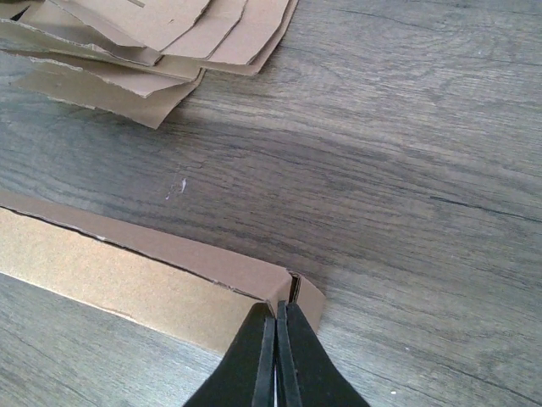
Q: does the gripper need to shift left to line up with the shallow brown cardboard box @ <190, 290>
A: yes
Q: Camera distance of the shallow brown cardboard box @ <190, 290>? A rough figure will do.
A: about 0.09 m
